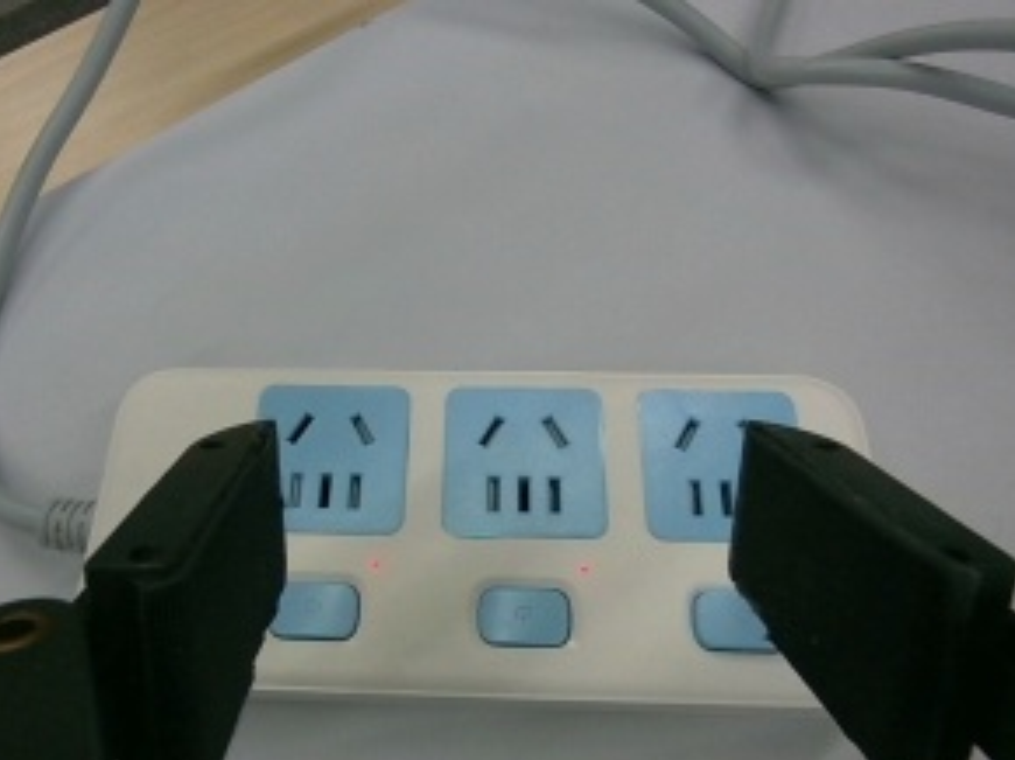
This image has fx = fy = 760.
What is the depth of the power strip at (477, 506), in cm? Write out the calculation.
True size ≈ 6.8 cm
Opposite edges: (475, 693), (479, 374)
Size in pixels = √((479 - 475)² + (693 - 374)²) = 319 px
Distance = focal length · true size / size in pixels = 760 · 6.8 / 319 = 16.2 cm
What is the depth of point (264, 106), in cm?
25.3
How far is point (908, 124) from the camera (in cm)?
24.0
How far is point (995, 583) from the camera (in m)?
0.067
